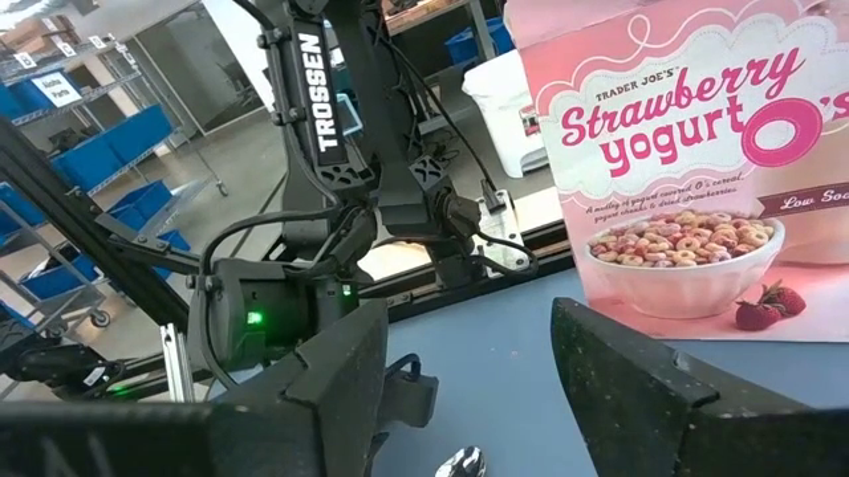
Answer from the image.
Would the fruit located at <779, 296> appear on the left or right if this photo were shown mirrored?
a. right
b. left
b.

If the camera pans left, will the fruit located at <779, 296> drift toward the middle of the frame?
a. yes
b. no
b.

